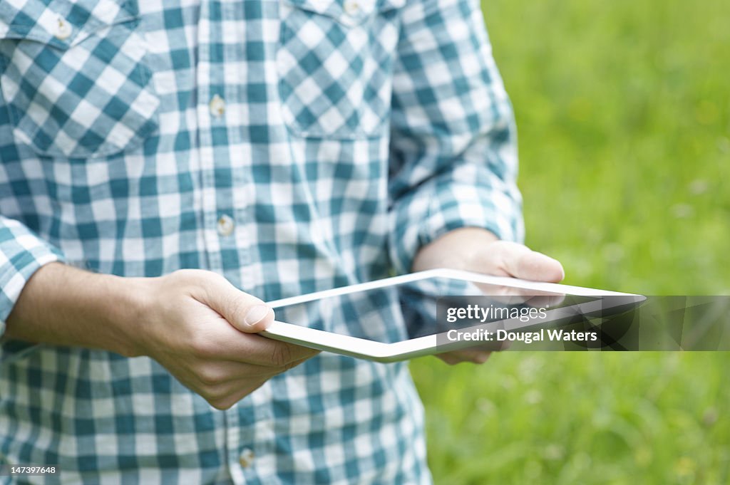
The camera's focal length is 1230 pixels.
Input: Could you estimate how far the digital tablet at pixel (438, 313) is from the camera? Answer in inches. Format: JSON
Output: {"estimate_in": 35.0}
